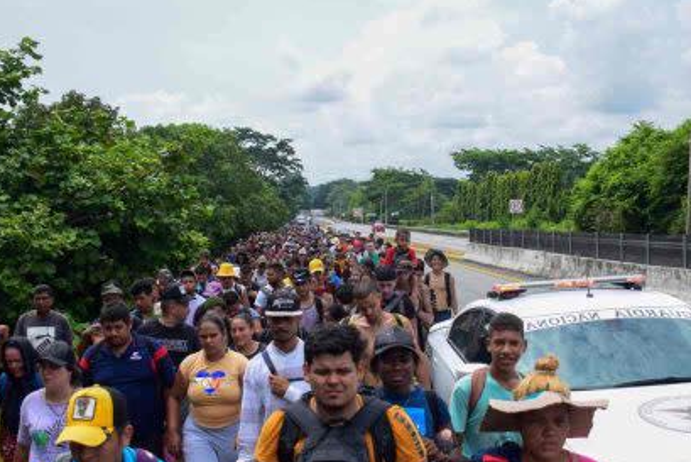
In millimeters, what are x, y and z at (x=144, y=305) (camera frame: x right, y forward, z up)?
(-1921, 8450, -711)

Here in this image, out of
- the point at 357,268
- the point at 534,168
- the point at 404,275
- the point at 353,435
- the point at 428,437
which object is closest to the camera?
the point at 353,435

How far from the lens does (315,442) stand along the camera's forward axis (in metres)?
3.12

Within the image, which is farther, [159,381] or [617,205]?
[617,205]

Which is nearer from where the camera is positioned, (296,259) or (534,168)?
(296,259)

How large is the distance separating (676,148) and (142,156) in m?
37.7

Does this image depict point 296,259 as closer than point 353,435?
No

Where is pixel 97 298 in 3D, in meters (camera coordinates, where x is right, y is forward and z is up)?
(-3.33, 11.82, -0.91)

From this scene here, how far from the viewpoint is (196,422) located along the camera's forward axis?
19.4 ft

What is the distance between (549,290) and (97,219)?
620cm

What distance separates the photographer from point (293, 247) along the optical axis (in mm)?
30957

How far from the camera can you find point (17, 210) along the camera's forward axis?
10549 mm

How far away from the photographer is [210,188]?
37285 millimetres

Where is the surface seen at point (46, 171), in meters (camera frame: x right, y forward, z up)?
(-3.81, 11.20, 0.75)

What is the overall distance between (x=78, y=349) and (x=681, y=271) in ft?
60.4

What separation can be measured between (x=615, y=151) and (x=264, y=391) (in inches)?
2102

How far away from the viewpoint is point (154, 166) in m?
11.9

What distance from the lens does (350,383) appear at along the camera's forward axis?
10.6 ft

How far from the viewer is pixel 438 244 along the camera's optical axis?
74704 mm

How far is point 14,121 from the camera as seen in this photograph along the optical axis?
11.3m

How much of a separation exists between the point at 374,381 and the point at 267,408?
0.68 m

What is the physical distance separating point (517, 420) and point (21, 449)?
12.0 feet

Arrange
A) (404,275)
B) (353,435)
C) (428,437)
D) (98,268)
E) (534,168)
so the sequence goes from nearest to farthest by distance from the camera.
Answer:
1. (353,435)
2. (428,437)
3. (404,275)
4. (98,268)
5. (534,168)
